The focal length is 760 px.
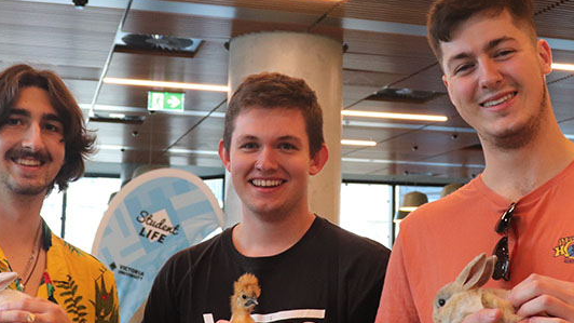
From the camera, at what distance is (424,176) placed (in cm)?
1854

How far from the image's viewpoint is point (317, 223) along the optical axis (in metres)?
1.96

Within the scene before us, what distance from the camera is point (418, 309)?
1512 mm

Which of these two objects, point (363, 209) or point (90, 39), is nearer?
point (90, 39)

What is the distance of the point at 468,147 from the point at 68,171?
11983 mm

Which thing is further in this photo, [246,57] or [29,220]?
[246,57]

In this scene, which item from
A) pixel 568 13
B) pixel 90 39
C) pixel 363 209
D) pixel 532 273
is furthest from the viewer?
pixel 363 209

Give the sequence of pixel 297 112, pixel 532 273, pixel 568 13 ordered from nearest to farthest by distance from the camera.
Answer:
pixel 532 273, pixel 297 112, pixel 568 13

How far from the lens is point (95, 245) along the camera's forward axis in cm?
416

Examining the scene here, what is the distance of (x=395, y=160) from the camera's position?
50.9 ft

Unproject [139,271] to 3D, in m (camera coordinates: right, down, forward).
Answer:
(-0.79, 0.59, 4.12)

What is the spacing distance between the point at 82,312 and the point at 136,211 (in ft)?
7.68

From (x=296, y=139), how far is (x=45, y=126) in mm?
622

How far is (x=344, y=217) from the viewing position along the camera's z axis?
63.2ft

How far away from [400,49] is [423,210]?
6151 millimetres

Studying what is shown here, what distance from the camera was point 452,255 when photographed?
4.83ft

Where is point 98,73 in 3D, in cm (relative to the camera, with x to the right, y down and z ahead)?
(-224, -104, 914)

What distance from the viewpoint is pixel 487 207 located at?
4.89 ft

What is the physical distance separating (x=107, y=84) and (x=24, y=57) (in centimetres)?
123

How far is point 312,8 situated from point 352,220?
525 inches

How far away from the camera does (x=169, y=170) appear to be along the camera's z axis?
166 inches

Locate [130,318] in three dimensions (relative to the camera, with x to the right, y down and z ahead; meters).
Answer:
(-0.84, 0.84, 4.11)
